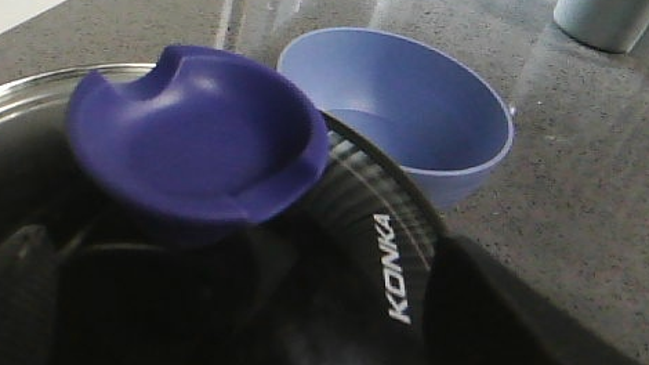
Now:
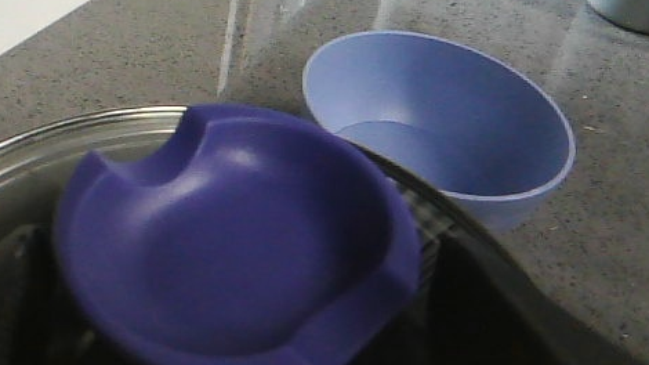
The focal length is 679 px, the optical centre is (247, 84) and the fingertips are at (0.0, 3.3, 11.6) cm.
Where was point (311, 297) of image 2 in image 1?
[248, 176]
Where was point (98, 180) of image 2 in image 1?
[98, 89]
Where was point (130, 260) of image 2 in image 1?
[119, 144]
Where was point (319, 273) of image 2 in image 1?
[257, 162]
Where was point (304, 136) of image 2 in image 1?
[255, 72]
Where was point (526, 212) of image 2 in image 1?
[465, 190]
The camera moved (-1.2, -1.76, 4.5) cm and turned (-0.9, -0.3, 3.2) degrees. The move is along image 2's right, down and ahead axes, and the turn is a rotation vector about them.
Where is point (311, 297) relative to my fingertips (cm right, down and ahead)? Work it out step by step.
Match in image 1: (248, 176)
Lens distortion: small
Corrected for the turn = (248, 176) rotated by (0.9, 0.3, -3.2) degrees = (256, 165)
Shift in y = 165 - 297 = -132 px
Pixels from centre = 165 - 84 = 81 px
Depth = (focal length * move down - pixels from centre * move ahead) / shift = (679 * (-1.76) - 81 * 4.5) / (-132) = (-1195.04 - 364.5) / (-132) = -1559.54 / (-132) = 11.8 cm
Right of the camera = (x - centre x) * depth / focal length = (311 - 247) * 11.8 / 679 = 1.1 cm
Down from the camera = (y - centre y) * depth / focal length = (297 - 84) * 11.8 / 679 = 3.7 cm
From the fingertips = (right, down, depth) - fingertips = (1.1, 3.7, 11.8) - (0.0, 3.3, 11.6) = (1.1, 0.4, 0.2) cm
If I closed now, would that point be between the fingertips? yes
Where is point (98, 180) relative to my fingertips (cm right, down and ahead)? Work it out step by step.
Match in image 1: (98, 89)
Lens distortion: small
Corrected for the turn = (98, 89) rotated by (0.9, 0.3, -3.2) degrees = (102, 87)
Shift in y = 87 - 180 = -93 px
Pixels from centre = 87 - 84 = 3 px
Depth = (focal length * move down - pixels from centre * move ahead) / shift = (679 * (-1.76) - 3 * 4.5) / (-93) = (-1195.04 - 13.5) / (-93) = -1208.54 / (-93) = 13.0 cm
Right of the camera = (x - centre x) * depth / focal length = (98 - 247) * 13.0 / 679 = -2.9 cm
Down from the camera = (y - centre y) * depth / focal length = (180 - 84) * 13.0 / 679 = 1.8 cm
From the fingertips = (right, down, depth) - fingertips = (-2.9, 1.8, 13.0) - (0.0, 3.3, 11.6) = (-2.9, -1.5, 1.4) cm
If I closed now, would that point be between the fingertips? no
